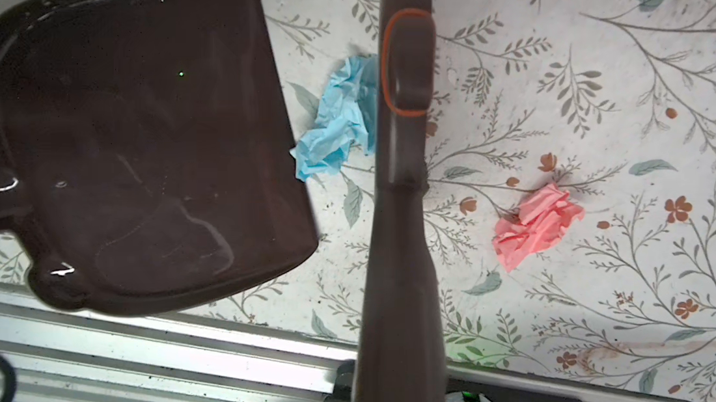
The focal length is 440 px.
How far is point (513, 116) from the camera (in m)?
0.270
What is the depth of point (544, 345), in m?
0.326
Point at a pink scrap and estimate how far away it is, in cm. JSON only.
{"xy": [528, 233], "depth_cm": 27.9}
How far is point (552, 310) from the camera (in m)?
0.316
